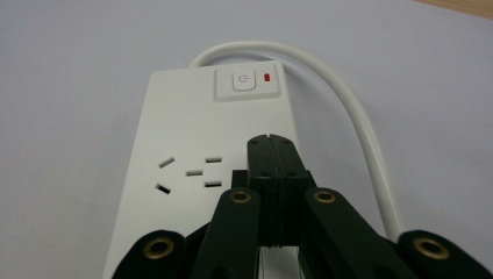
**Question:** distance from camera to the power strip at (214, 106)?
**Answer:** 142 millimetres

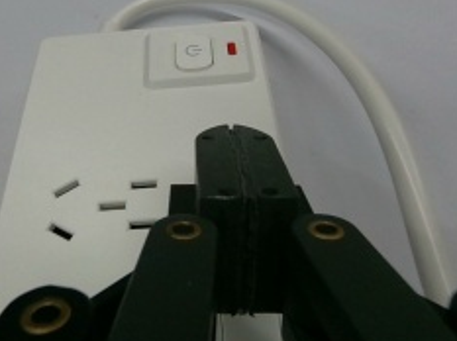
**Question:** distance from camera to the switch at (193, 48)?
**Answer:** 155 millimetres

